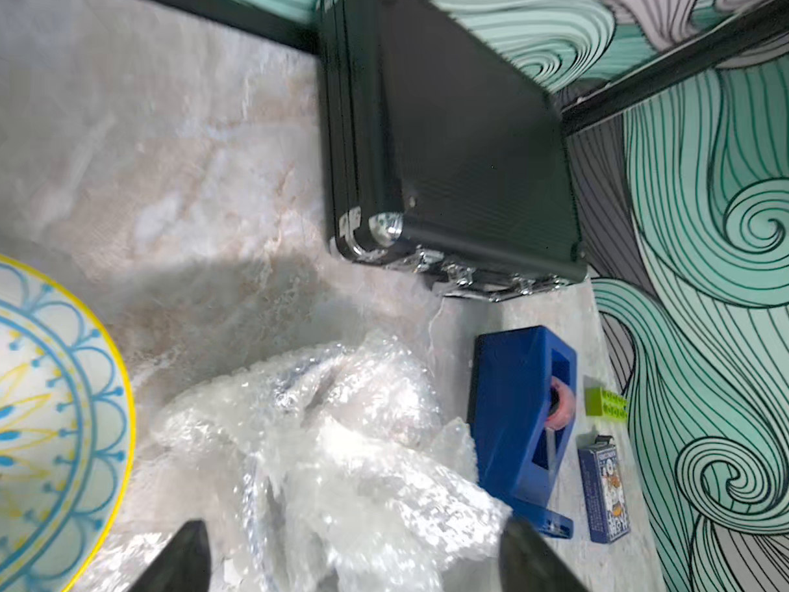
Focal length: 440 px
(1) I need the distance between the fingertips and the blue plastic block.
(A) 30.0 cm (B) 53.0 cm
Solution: (A) 30.0 cm
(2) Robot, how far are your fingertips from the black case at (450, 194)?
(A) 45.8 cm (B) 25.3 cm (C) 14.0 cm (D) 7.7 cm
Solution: (B) 25.3 cm
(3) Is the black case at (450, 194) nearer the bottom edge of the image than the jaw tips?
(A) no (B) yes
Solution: (A) no
